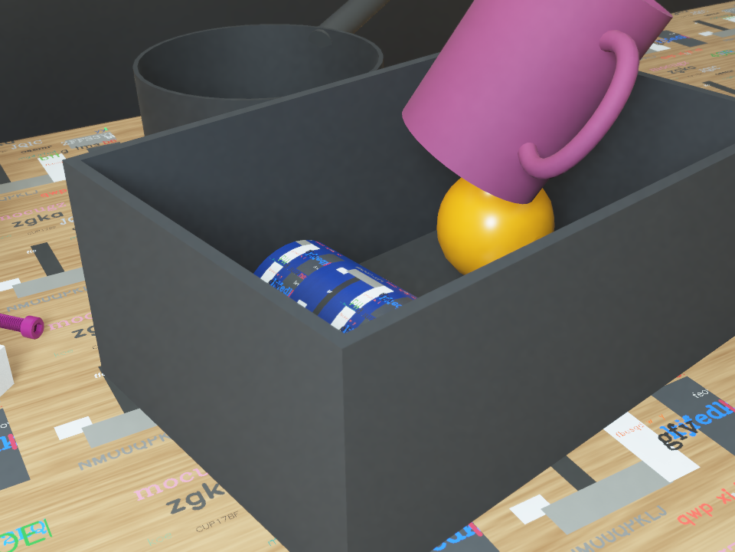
- What distance separates the point at (292, 123) from the camera? A rough figure will do.
- 0.49 m.
- Quick one: depth of the point at (450, 112)? A rough figure will do.
- 0.45 m.
- i need the depth for the mug at (530, 88)
A rough figure will do.
- 0.44 m.
